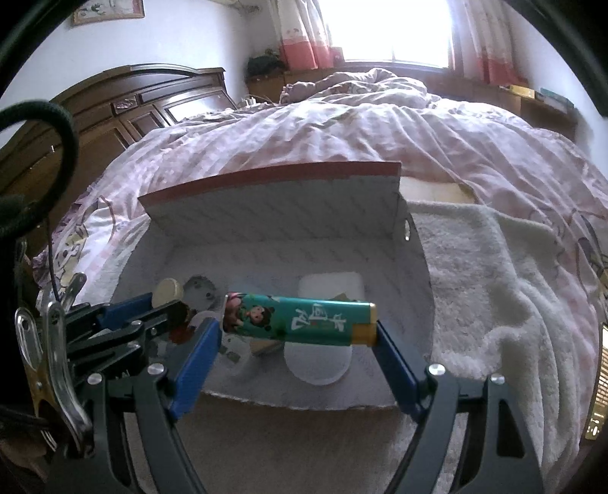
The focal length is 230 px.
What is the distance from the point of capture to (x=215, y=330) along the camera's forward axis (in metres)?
0.106

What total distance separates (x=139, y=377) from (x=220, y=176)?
17.5cm

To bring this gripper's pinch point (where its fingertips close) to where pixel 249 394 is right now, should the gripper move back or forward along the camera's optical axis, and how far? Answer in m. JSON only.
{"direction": "forward", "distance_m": 0.027}

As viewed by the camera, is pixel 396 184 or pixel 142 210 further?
pixel 142 210

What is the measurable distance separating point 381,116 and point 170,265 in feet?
1.571

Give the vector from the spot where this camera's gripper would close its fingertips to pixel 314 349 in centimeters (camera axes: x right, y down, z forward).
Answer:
(1.1, 1.6, 0.1)

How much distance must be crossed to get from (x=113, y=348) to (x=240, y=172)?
0.537ft

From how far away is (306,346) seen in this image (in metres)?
0.132

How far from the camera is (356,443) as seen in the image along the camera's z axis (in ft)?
0.394

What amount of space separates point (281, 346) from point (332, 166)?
0.145m

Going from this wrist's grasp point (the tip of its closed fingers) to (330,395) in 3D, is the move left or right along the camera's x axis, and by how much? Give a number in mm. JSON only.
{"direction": "right", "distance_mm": 25}

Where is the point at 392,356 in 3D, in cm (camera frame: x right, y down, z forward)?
(4.1, 4.0, 8.4)

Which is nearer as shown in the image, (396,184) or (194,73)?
(396,184)

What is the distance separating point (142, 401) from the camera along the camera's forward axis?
0.171ft

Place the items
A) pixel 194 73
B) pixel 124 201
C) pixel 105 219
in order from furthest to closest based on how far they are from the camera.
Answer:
pixel 194 73
pixel 124 201
pixel 105 219

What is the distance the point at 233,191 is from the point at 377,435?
232mm

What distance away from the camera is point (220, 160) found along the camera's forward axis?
44.2cm

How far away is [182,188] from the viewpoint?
0.675 ft

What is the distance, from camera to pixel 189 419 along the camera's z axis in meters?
0.148

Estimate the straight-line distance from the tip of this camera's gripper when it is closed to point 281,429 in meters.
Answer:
0.088

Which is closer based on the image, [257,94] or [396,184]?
[396,184]

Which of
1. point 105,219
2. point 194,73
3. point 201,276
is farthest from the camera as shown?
point 194,73

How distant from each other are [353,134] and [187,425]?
48.1 cm

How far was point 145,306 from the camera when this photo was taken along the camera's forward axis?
162 mm

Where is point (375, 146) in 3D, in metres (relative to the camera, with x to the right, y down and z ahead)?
(0.138, -0.194, 0.347)

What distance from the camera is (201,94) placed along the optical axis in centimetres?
123.4

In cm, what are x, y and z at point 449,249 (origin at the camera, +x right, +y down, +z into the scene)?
(15.8, -1.1, 19.9)
